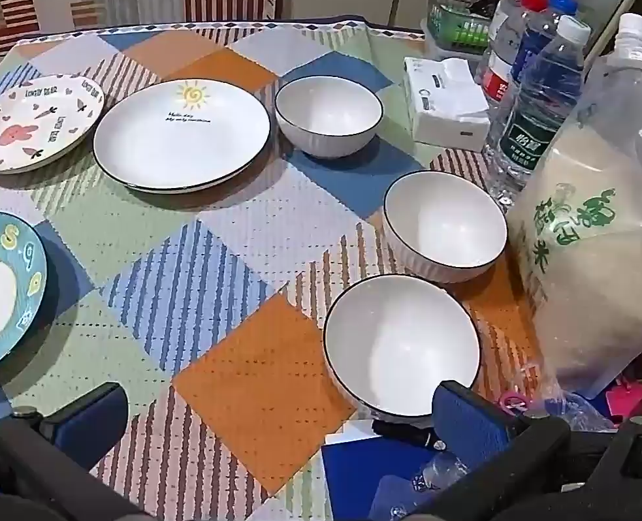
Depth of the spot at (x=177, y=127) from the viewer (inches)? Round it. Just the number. 22
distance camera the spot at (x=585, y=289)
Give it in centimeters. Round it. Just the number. 34
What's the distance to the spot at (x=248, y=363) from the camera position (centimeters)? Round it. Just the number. 39
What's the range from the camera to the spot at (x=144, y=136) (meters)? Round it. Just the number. 0.54
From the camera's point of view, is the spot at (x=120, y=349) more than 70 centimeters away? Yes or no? No.
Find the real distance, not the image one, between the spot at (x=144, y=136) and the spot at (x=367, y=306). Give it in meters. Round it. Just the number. 0.34
